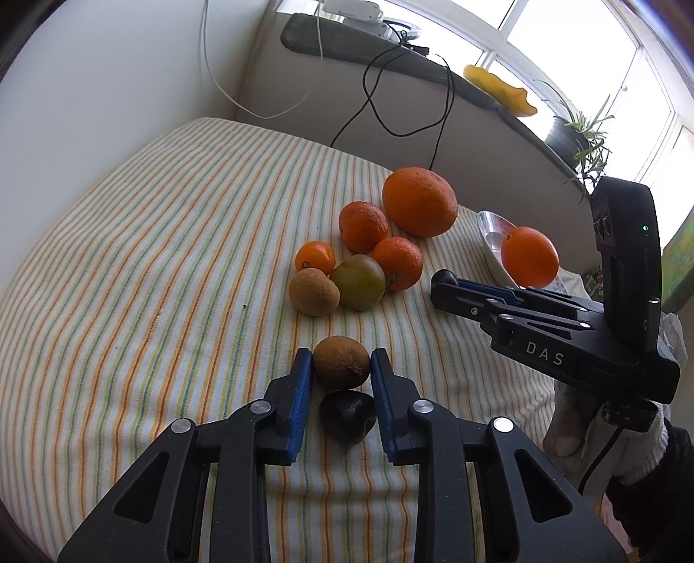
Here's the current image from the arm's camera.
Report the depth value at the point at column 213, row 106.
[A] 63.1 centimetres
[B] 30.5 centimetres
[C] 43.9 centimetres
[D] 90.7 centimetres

B

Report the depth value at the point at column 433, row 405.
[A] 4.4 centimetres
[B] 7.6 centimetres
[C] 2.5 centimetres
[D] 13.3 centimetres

B

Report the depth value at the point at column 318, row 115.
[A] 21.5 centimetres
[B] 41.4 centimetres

B

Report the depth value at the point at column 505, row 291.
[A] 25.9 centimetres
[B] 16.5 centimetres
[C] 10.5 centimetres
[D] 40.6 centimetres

B

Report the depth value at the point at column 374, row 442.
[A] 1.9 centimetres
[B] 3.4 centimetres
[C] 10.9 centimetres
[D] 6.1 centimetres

C

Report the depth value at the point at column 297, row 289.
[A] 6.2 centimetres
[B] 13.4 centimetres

B

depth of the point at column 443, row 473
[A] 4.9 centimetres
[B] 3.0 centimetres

A

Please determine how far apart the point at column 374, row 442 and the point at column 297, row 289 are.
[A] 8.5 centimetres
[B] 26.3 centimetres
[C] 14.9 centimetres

A

